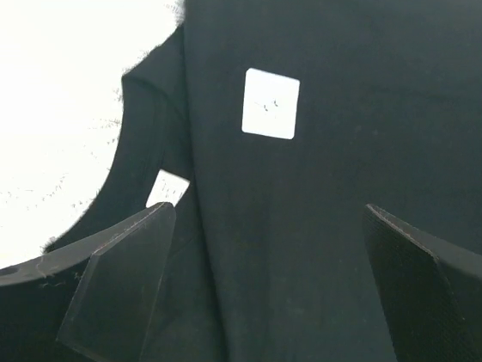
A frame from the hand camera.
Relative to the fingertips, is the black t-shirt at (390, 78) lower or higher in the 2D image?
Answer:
Higher.
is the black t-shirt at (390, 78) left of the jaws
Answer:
No.
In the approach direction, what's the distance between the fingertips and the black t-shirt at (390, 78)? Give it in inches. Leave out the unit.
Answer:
7.3
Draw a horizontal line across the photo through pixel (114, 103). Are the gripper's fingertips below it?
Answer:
Yes.
